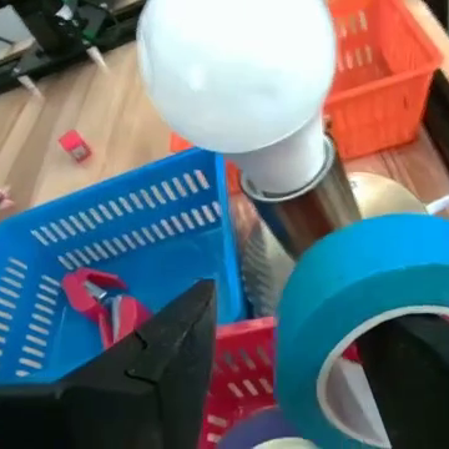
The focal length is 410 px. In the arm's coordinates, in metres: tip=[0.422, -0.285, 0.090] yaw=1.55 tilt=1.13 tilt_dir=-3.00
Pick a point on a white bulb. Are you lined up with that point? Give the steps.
White bulb: pixel (237, 56)
Spot straight below the gripper: (342, 407)
Offset right in the picture ~ 0.001 m
Offset up in the picture ~ 0.040 m
Picture right, in the arm's axes = (cos(yaw), sin(yaw)) = (cos(1.55), sin(1.55)) = (0.021, 1.000)
Picture up, in the arm's axes = (-sin(yaw), cos(yaw)) = (-1.000, 0.021)
Move = offset right * picture right + offset up * picture up = 0.001 * (0.021, 1.000) + 0.040 * (-1.000, 0.021) = (-0.040, 0.002) m
Target = tip + move = (0.422, -0.285) + (-0.040, 0.002) = (0.382, -0.283) m
Length of the move = sqrt((-0.040)**2 + 0.002**2) = 0.040 m
Lined up (within 0.02 m)? 0.040 >= 0.02, so no
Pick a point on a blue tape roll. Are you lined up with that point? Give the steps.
Blue tape roll: pixel (412, 281)
Spot straight below the gripper: (342, 407)
Offset right in the picture ~ 0.027 m
Offset up in the picture ~ -0.018 m, ignoring height (the point only appears above the landing spot because of the viewpoint)
Picture right, in the arm's axes = (cos(yaw), sin(yaw)) = (cos(1.55), sin(1.55)) = (0.021, 1.000)
Picture up, in the arm's axes = (-sin(yaw), cos(yaw)) = (-1.000, 0.021)
Move = offset right * picture right + offset up * picture up = 0.027 * (0.021, 1.000) + (-0.018) * (-1.000, 0.021) = (0.019, 0.027) m
Target = tip + move = (0.422, -0.285) + (0.019, 0.027) = (0.441, -0.258) m
Length of the move = sqrt(0.019**2 + 0.027**2) = 0.033 m
Lined up (within 0.02 m)? 0.033 >= 0.02, so no
